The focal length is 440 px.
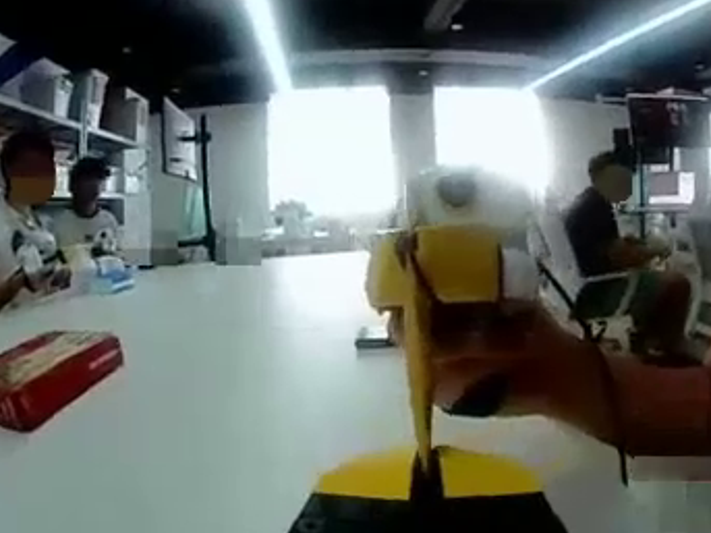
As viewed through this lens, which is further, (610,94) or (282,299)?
(610,94)

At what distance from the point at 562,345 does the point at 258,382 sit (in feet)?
1.221

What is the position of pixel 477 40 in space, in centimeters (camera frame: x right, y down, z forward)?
(128.0, -253.0, 431.1)

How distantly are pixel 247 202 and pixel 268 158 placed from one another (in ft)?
1.882

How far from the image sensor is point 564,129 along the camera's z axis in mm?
4961

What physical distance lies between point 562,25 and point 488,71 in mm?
1303

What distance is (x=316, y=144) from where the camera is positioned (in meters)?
5.121

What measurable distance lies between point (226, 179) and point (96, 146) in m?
1.878

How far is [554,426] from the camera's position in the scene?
33.3 cm

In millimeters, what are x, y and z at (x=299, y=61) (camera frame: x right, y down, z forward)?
(-696, -2238, 4489)

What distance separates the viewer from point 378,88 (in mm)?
5055

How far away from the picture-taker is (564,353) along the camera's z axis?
9.85 inches

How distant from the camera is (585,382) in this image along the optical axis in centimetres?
24.9

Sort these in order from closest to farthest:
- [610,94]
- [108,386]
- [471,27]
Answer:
[108,386] < [471,27] < [610,94]

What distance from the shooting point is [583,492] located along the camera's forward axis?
23.6cm

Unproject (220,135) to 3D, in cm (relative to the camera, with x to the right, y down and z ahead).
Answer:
(-173.5, -158.5, 517.4)

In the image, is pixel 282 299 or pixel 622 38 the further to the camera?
pixel 622 38

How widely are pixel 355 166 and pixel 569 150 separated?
2.713 m

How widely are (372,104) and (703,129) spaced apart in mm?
3773

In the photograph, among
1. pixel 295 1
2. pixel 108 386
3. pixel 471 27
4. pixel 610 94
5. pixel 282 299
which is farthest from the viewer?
pixel 610 94

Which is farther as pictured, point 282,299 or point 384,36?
point 384,36

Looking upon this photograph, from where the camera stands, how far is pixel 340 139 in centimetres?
510.4

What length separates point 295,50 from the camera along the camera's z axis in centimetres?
437.5
